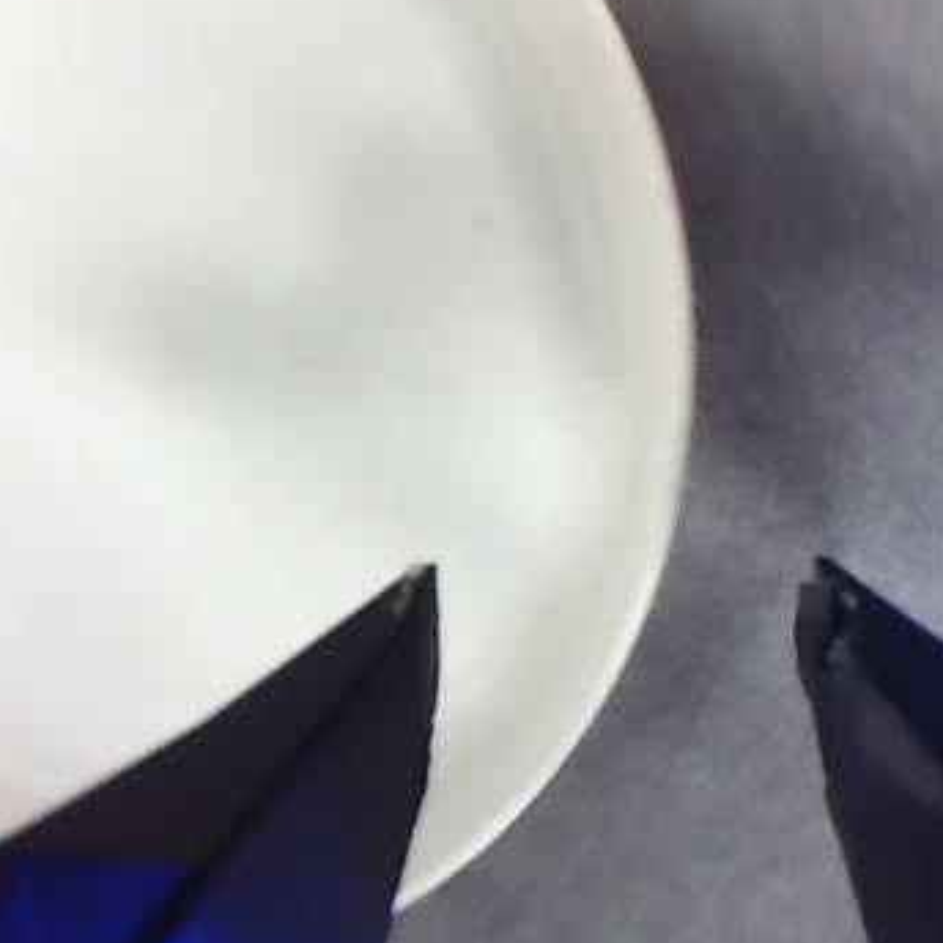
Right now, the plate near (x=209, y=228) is 0.099 meters from the gripper tips.
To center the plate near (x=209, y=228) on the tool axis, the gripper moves 0.064 meters to the left and 0.022 meters up.
